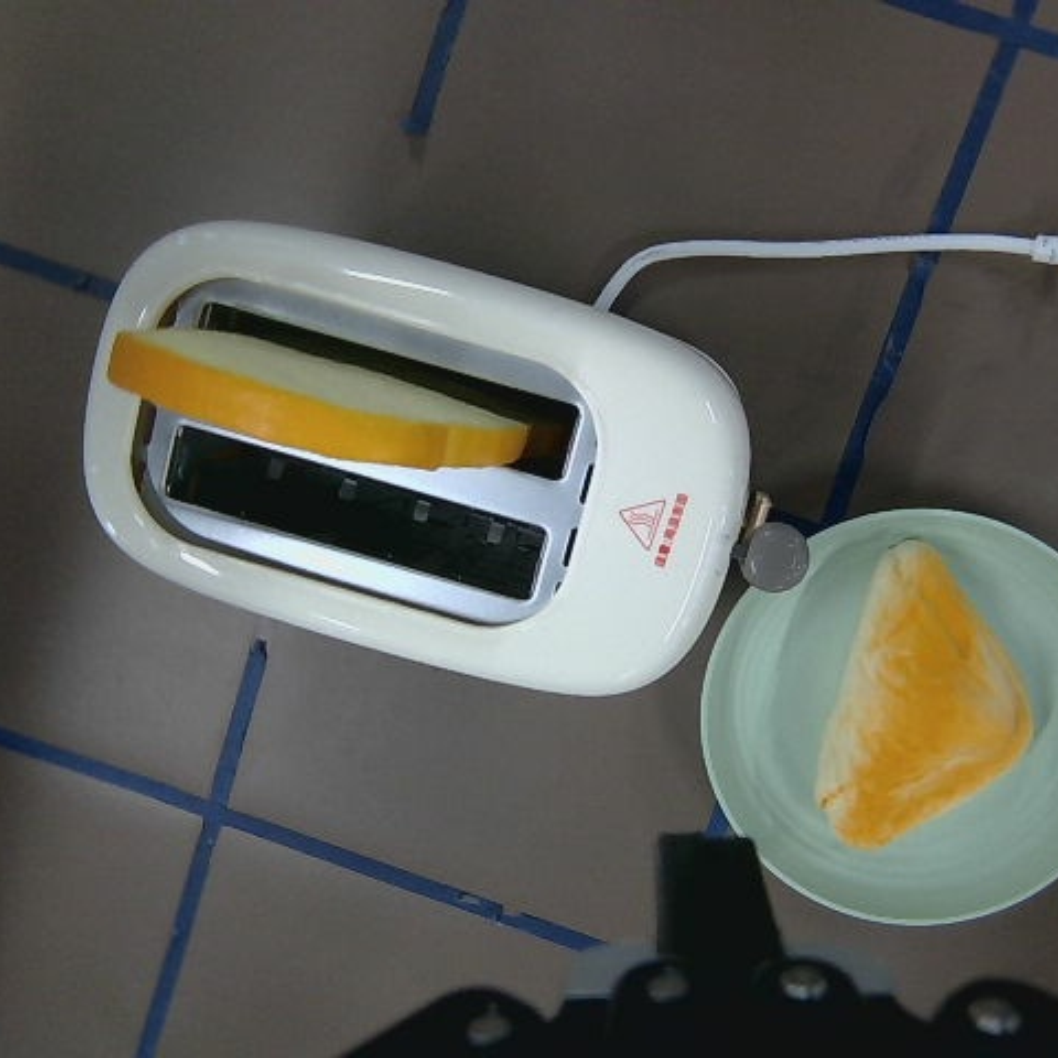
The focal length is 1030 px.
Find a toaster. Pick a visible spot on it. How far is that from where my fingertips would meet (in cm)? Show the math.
Where the fingertips would meet: pixel (703, 898), depth ≈ 16.0 cm
Toaster: pixel (563, 571), depth ≈ 33.9 cm
Ahead = object depth − fingertip depth = 33.9 − 16.0 = 17.9 cm
Right of the fingertips ≈ -3.3 cm
Down from the fingertips ≈ -4.3 cm
Total distance = √(ahead² + right² + down²) = √(17.9² + (-3.3)² + (-4.3)²) = 18.7 cm
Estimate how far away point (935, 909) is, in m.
0.485
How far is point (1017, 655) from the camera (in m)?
0.475
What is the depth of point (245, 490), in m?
0.368
